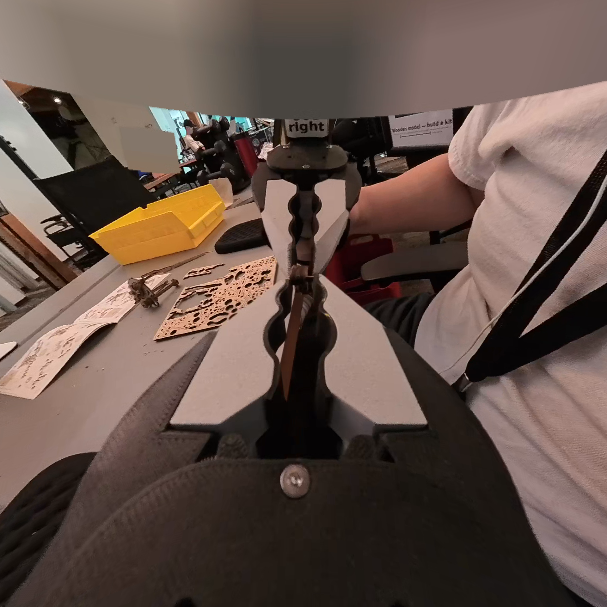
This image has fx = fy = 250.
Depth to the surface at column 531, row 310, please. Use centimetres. 14.7 centimetres
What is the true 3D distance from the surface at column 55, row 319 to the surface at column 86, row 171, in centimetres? 89.3 centimetres
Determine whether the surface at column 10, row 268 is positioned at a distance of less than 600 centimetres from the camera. yes
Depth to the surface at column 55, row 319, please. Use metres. 0.561 metres
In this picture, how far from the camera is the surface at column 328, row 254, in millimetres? 171 millimetres
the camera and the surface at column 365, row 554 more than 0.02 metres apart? yes
